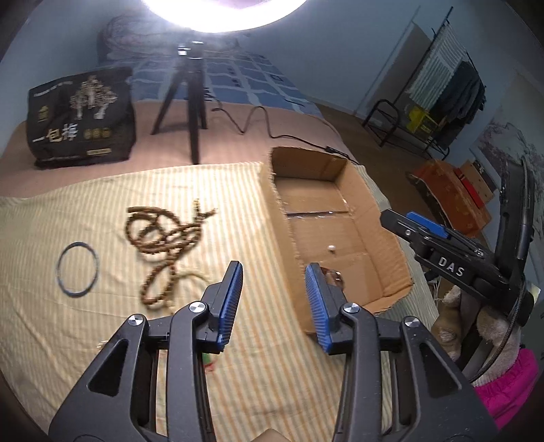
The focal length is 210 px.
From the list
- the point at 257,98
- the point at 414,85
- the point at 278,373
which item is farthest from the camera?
the point at 414,85

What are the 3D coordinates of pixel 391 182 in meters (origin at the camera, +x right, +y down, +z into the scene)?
(0.816, -0.220, 1.270)

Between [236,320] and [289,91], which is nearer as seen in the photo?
[236,320]

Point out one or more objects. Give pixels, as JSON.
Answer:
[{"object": "dark bangle", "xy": [78, 268]}, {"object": "striped cloth", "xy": [101, 306]}, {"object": "brown bead necklace", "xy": [163, 238]}]

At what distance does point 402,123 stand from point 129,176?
83.72 inches

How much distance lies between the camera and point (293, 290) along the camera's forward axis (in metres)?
0.233

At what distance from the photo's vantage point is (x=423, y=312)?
0.299m

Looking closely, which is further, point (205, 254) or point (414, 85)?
point (414, 85)

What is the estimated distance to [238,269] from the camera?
0.367 ft

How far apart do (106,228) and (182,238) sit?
108mm

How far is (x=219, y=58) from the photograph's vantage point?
82.4 centimetres

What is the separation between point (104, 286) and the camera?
0.169 m

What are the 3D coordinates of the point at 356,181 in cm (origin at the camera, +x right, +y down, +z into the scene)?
(15.0, -6.0, 35.3)

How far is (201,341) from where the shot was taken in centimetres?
6.4

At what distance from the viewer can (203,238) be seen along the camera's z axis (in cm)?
25.2

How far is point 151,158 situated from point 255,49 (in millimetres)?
1433

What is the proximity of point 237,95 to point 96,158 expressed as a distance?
0.464m

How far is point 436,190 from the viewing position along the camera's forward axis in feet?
4.038
